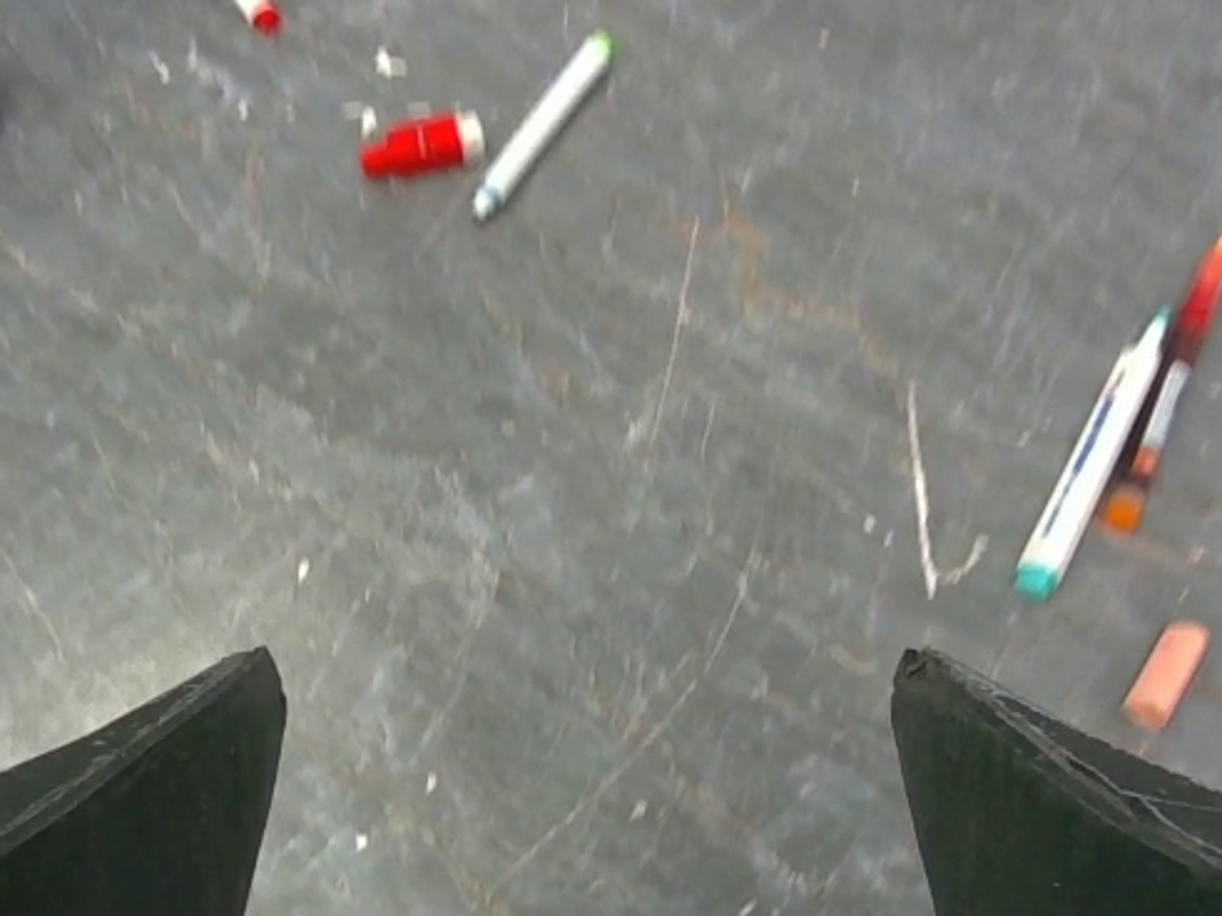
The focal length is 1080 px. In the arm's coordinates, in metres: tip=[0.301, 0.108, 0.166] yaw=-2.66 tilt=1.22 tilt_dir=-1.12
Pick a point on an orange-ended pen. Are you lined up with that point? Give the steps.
Orange-ended pen: pixel (1185, 347)
Going straight down, the gripper lands at: (545, 795)
Error right in the image ≈ 0.205 m
Error up in the image ≈ 0.142 m
Image right, in the arm's axes = (cos(yaw), sin(yaw)) = (cos(-2.66), sin(-2.66)) = (-0.886, -0.463)
Image up, in the arm's axes = (-sin(yaw), cos(yaw)) = (0.463, -0.886)
Move = error right · image right + error up · image up = 0.205 · (-0.886, -0.463) + 0.142 · (0.463, -0.886) = (-0.116, -0.221) m
Target = tip + move = (0.301, 0.108) + (-0.116, -0.221) = (0.185, -0.113) m
Length of the move = √((-0.116)² + (-0.221)²) = 0.250 m
Lined up (within 0.02 m)? 0.250 ≥ 0.02, so no
